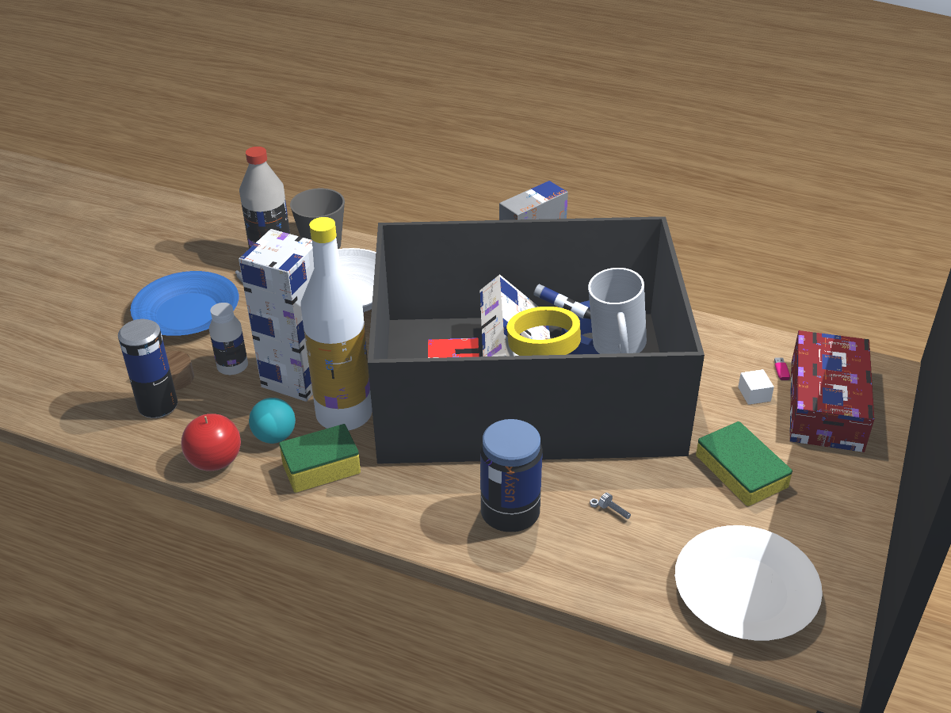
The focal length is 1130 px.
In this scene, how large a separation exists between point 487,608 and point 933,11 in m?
3.083

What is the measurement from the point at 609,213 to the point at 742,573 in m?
1.884

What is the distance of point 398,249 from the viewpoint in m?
1.584

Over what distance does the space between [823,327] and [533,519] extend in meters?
1.555

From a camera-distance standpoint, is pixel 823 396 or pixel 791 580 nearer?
pixel 791 580

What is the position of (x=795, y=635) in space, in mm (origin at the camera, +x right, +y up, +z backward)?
(351, -306, -1235)

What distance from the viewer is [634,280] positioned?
149.3 cm

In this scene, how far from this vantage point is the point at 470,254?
5.226 ft

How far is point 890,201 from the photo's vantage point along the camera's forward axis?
10.173 ft

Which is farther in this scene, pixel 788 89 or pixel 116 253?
pixel 788 89

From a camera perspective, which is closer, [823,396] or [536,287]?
[823,396]

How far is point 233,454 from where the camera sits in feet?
4.639

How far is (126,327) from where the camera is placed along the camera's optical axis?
1447 mm

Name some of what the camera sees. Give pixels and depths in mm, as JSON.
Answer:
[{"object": "plug", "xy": [781, 369], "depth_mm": 1565}, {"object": "block", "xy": [755, 387], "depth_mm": 1506}]

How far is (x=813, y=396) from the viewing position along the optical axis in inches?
56.86

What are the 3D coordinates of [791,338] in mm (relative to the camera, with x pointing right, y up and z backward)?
(457, 26, -1628)

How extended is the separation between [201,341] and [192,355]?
0.033m

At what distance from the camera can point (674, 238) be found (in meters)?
2.975
